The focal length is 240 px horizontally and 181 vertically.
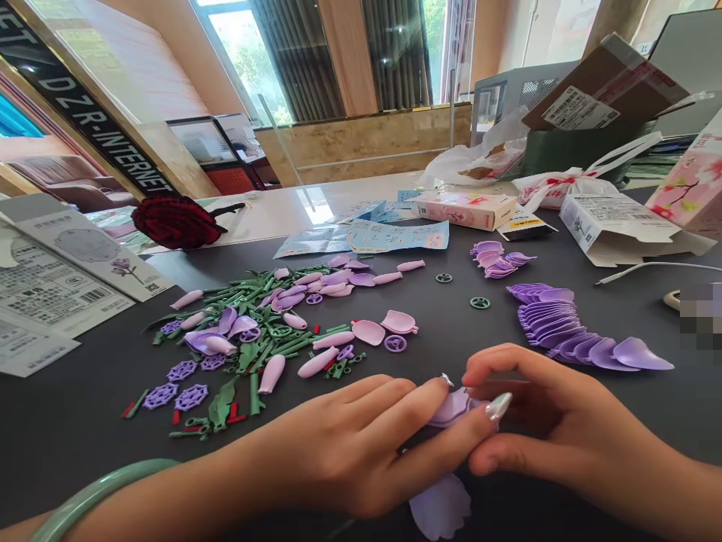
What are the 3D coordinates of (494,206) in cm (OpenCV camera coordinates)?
(24.2, -15.4, 39.6)

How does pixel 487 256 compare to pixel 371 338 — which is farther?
pixel 487 256

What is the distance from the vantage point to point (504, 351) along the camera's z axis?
0.444 feet

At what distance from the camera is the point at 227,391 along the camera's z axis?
249mm

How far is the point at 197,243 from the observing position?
612 mm

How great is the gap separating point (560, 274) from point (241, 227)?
0.892m

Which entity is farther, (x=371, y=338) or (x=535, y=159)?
(x=535, y=159)

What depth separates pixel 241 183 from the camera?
3380 mm

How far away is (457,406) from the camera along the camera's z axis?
0.422ft

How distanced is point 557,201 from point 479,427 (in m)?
0.563

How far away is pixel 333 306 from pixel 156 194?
353.7 centimetres

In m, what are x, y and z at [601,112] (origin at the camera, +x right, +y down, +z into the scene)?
(0.495, -0.437, 0.421)

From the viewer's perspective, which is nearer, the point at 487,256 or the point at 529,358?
the point at 529,358

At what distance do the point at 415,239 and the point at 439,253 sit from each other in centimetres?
7.4

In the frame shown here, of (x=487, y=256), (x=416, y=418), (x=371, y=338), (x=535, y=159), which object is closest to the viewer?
(x=416, y=418)

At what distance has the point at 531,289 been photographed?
0.825 feet

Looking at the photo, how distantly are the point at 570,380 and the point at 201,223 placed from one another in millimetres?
694

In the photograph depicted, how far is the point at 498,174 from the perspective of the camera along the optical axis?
707mm

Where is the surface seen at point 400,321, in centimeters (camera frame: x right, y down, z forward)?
(4.7, 7.8, 27.0)

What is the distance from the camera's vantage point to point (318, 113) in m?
2.214

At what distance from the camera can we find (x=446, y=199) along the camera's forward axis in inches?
18.60

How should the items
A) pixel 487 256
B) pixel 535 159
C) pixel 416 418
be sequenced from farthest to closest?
pixel 535 159 → pixel 487 256 → pixel 416 418

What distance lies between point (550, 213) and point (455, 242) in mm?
238
